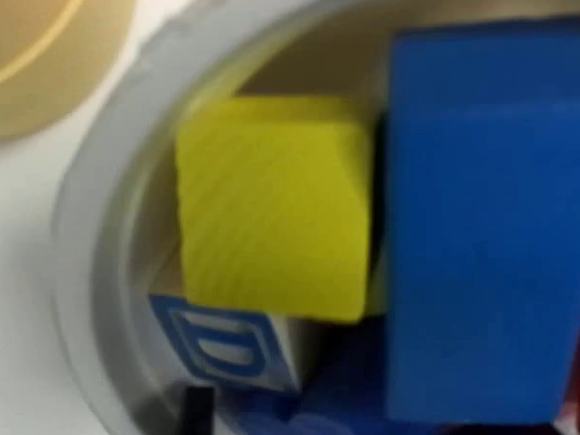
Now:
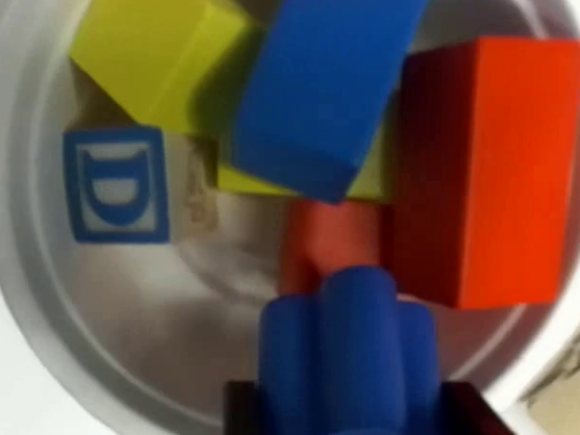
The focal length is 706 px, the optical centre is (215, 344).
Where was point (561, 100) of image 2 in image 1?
out of view
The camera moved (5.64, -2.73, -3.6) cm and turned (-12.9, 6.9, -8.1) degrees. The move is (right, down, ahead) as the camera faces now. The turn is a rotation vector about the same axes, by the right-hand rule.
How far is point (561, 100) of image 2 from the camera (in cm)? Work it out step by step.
In image 1: out of view, so can't triangulate
Depth by eye ≈ 16.0 cm
